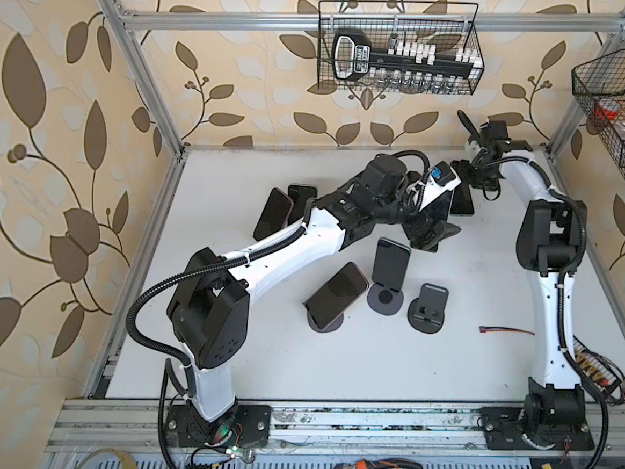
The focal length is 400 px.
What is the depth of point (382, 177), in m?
0.61
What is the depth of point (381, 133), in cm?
123.1
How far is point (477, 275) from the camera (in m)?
0.97
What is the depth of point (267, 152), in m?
1.23
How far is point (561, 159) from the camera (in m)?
1.25
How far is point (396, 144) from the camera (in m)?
1.27
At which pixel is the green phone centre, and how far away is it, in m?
(394, 258), 0.794 m
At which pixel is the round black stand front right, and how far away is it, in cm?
(419, 313), 84.5 cm
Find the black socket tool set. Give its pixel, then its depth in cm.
(354, 58), 86.2 cm
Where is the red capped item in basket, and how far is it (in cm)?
(607, 108), 88.8 cm
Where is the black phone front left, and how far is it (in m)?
(329, 301), 0.854 m
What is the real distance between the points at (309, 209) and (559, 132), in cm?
95.8
